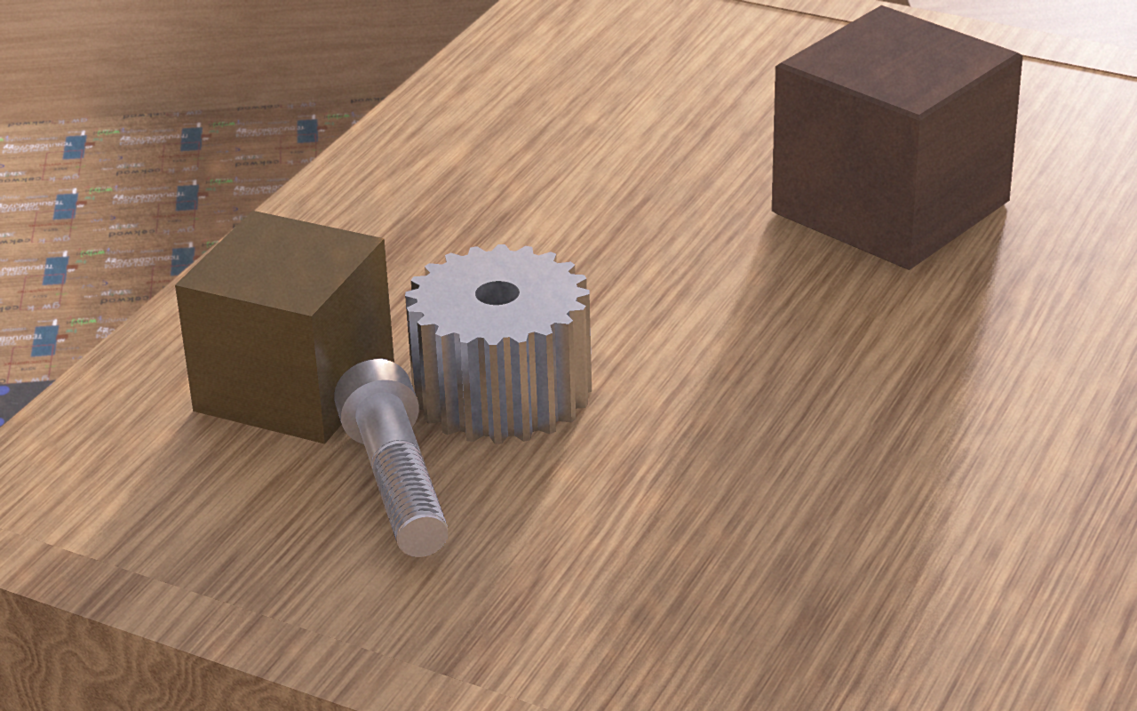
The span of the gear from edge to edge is 3.6 cm.
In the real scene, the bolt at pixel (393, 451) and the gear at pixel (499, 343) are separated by 3.0 cm, point to point.
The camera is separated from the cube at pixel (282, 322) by 45.4 cm.
